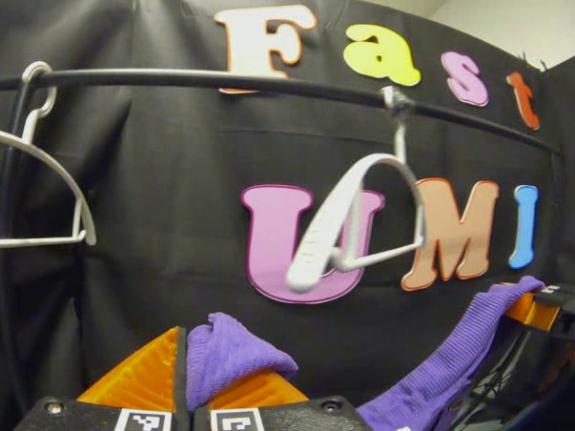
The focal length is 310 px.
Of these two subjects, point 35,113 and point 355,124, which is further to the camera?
point 355,124

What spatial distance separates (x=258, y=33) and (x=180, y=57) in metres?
0.22

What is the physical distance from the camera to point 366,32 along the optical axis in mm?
713

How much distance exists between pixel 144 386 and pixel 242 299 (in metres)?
0.54

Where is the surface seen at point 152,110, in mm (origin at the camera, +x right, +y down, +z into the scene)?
(-289, -266, 585)

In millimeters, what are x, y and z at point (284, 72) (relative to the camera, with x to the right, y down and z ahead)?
(14, -380, 659)

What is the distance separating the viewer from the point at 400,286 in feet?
2.17

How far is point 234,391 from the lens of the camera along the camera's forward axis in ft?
0.30

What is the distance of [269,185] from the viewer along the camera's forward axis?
25.01 inches

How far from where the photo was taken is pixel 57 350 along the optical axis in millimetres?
430

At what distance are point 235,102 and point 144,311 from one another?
55.6 centimetres

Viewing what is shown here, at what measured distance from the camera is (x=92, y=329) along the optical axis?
0.51 metres

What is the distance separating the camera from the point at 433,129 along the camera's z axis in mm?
695

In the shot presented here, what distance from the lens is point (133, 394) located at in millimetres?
75

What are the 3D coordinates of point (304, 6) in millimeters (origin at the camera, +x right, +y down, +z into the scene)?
(110, -681, 707)

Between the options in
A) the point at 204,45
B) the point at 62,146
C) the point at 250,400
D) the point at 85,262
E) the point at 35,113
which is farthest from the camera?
the point at 204,45

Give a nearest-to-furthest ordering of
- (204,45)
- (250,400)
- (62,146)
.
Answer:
1. (250,400)
2. (62,146)
3. (204,45)

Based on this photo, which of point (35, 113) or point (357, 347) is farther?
point (357, 347)

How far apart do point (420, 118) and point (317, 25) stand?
1.301 feet

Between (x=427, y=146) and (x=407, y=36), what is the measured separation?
16.44 inches

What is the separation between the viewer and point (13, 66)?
0.25 metres

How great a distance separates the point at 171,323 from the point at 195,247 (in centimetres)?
19.2
